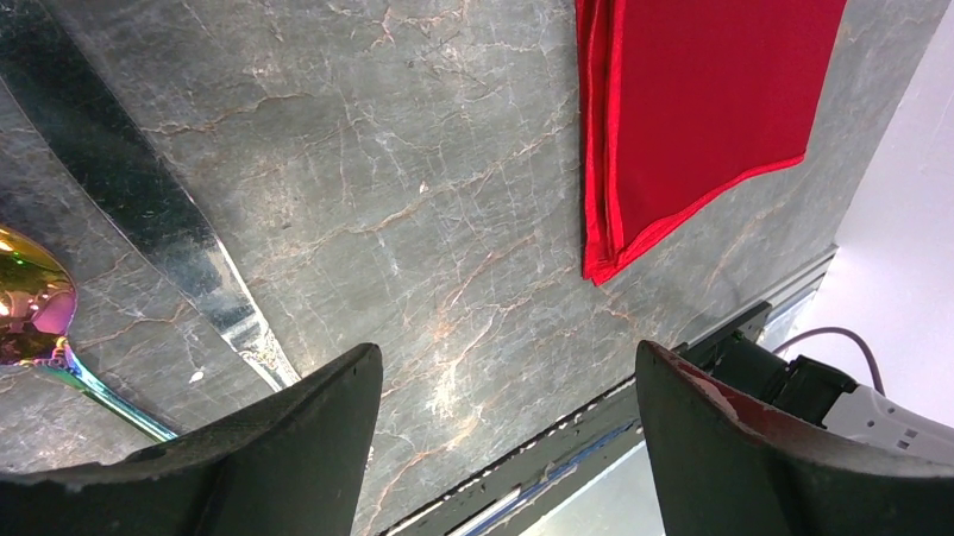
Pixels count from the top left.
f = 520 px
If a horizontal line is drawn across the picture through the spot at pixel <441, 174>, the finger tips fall below it.
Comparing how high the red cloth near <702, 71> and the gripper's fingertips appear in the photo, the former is higher.
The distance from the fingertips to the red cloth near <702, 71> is 8.9 inches.
